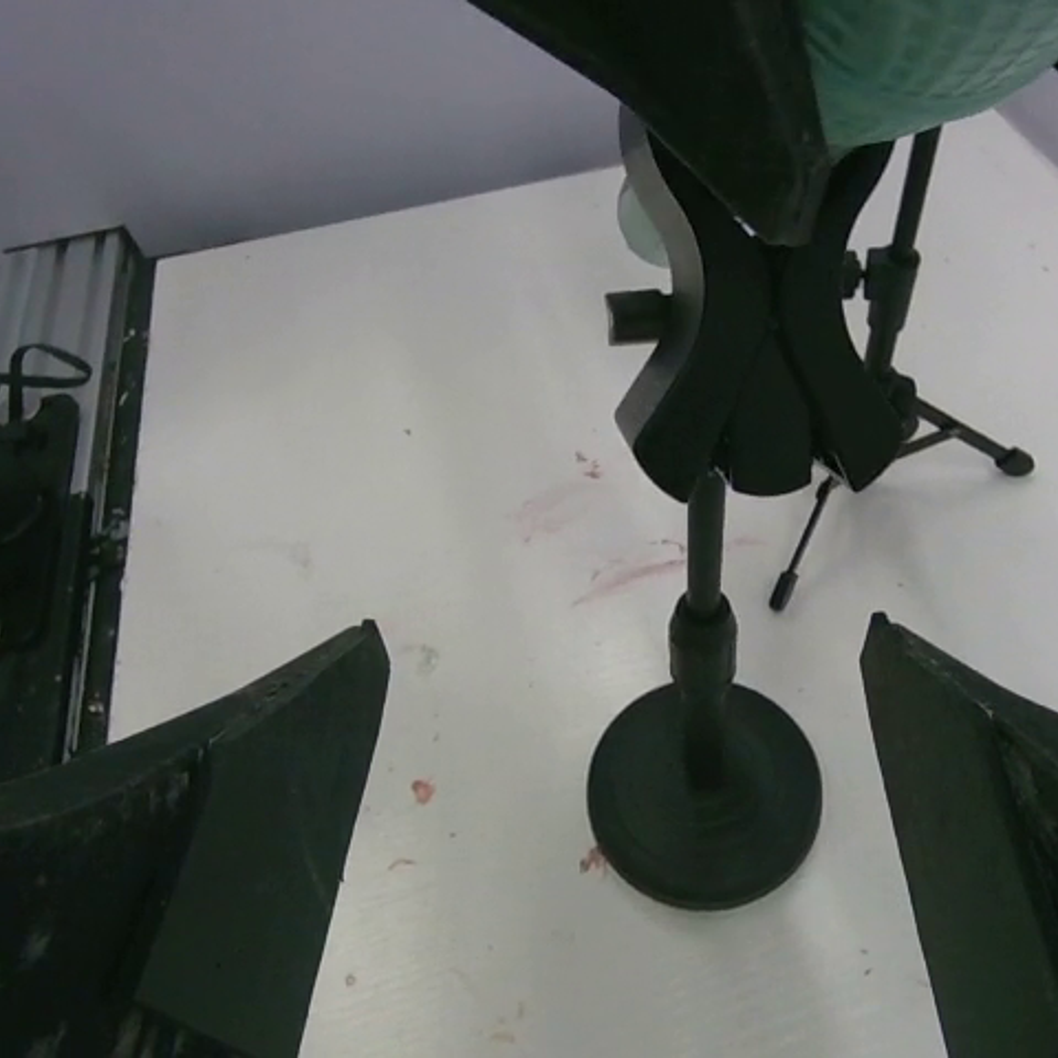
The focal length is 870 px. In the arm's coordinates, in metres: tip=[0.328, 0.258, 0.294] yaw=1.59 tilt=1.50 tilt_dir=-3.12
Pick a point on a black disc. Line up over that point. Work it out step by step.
Black disc: at (713, 849)
Going straight down, the gripper lands at: (658, 957)
Gap right in the image ~ 0.025 m
Gap up in the image ~ 0.043 m
Image right, in the arm's axes = (cos(yaw), sin(yaw)) = (cos(1.59), sin(1.59)) = (-0.019, 1.000)
Image up, in the arm's axes = (-sin(yaw), cos(yaw)) = (-1.000, -0.019)
Move = gap right * image right + gap up * image up = 0.025 * (-0.019, 1.000) + 0.043 * (-1.000, -0.019) = (-0.043, 0.024) m
New position = tip + move = (0.328, 0.258) + (-0.043, 0.024) = (0.285, 0.282) m
Length of the move = sqrt((-0.043)**2 + 0.024**2) = 0.049 m
Lined up already (within 0.02 m)? 0.049 >= 0.02, so no
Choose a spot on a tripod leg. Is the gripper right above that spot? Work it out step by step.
Tripod leg: at (787, 583)
Going straight down, the gripper lands at: (658, 957)
Gap right in the image ~ 0.071 m
Gap up in the image ~ 0.181 m
Image right, in the arm's axes = (cos(yaw), sin(yaw)) = (cos(1.59), sin(1.59)) = (-0.019, 1.000)
Image up, in the arm's axes = (-sin(yaw), cos(yaw)) = (-1.000, -0.019)
Move = gap right * image right + gap up * image up = 0.071 * (-0.019, 1.000) + 0.181 * (-1.000, -0.019) = (-0.182, 0.068) m
New position = tip + move = (0.328, 0.258) + (-0.182, 0.068) = (0.146, 0.326) m
Length of the move = sqrt((-0.182)**2 + 0.068**2) = 0.194 m
Lined up (within 0.02 m)? 0.194 >= 0.02, so no
